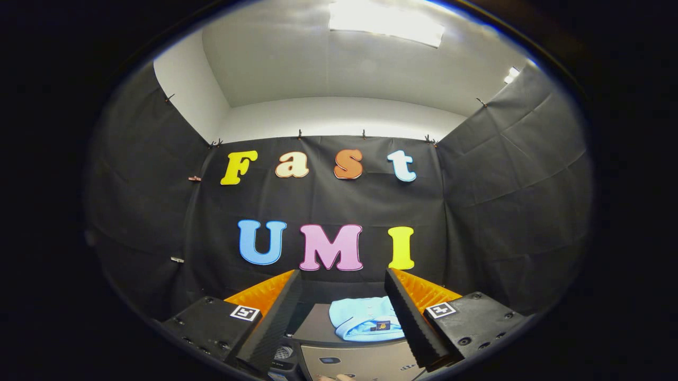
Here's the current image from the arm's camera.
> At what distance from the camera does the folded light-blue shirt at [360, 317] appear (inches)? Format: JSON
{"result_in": 14.8}
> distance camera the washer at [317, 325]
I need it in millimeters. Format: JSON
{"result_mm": 348}
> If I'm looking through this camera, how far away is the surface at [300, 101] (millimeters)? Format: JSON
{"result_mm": 1766}
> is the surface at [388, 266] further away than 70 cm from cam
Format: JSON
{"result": true}
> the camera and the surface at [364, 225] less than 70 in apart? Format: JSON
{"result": true}
